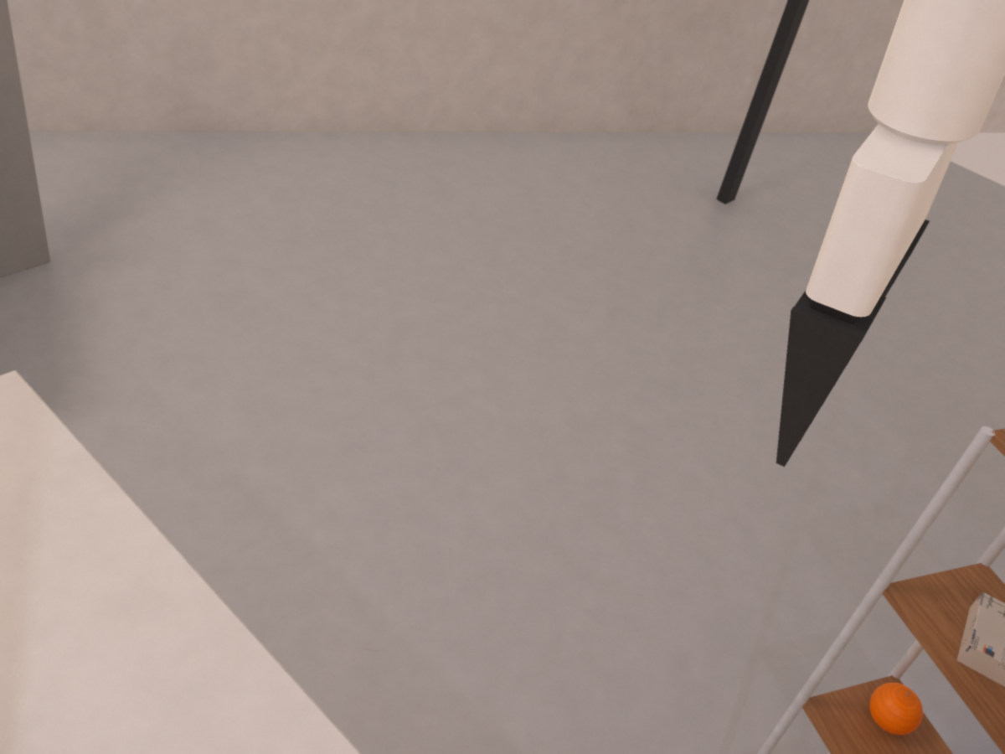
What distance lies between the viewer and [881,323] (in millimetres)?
2820

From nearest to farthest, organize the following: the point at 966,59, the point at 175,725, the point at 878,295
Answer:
the point at 966,59, the point at 878,295, the point at 175,725

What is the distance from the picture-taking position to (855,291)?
35.5cm

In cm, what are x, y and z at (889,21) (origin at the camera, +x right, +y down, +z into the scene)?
(152.2, -139.7, 364.6)

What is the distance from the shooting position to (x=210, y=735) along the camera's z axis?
1.987ft

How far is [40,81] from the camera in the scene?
2746 mm

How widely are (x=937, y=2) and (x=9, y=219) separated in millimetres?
2323

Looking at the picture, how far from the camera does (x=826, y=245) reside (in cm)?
35.3

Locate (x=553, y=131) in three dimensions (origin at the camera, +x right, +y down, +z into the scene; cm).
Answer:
(18.9, -91.4, 346.0)

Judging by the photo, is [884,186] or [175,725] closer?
[884,186]

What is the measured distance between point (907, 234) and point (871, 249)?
0.026 meters

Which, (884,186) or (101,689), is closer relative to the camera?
(884,186)

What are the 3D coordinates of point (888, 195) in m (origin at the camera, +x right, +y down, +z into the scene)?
(0.137, -0.064, 0.328)

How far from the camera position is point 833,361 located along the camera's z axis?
1.245ft

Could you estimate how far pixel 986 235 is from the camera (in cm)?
341.7

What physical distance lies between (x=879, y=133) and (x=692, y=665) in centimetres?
156.5

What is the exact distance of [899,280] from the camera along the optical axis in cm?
304.8

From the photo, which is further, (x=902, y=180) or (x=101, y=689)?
(x=101, y=689)

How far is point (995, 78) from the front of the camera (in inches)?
12.96

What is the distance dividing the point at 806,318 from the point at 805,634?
1.662m

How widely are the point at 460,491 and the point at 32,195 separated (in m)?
1.257

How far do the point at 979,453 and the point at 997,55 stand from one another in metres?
0.657

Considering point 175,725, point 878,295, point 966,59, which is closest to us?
point 966,59
